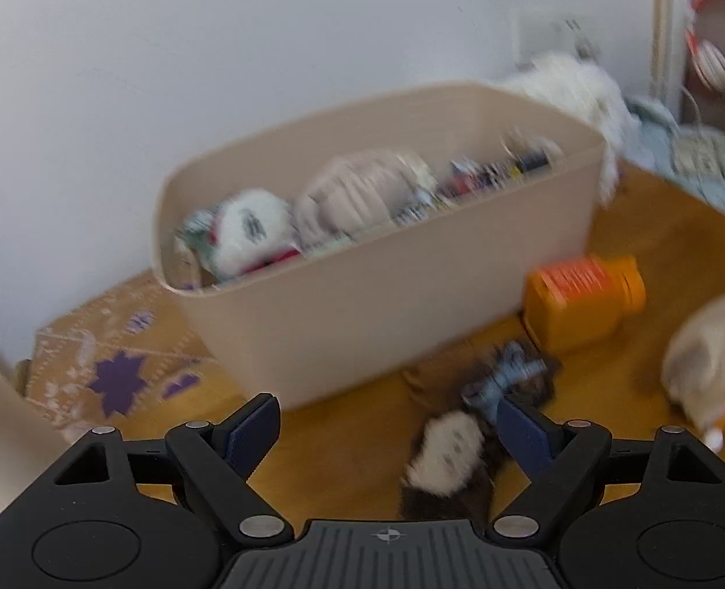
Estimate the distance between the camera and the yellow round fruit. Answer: no yellow round fruit in view
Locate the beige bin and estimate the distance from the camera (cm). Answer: [391, 290], 22.4 centimetres
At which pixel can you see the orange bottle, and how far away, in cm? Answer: [582, 302], 23.7 centimetres
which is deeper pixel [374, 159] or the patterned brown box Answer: the patterned brown box
